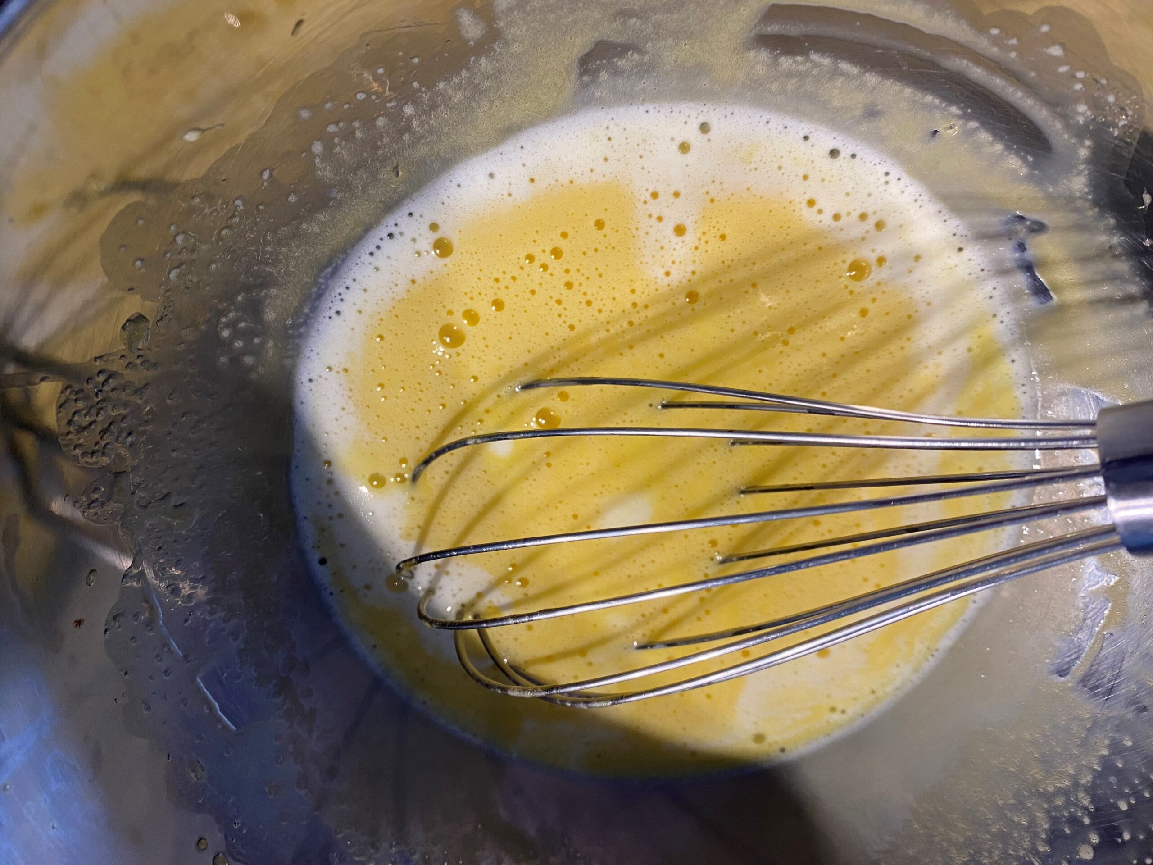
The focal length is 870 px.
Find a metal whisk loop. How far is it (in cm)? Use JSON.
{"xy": [714, 524], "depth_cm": 14.9}
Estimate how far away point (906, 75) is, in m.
0.194
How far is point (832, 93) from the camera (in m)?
0.196
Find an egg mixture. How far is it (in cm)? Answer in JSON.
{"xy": [639, 306], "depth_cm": 19.7}
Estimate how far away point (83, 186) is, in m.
0.165
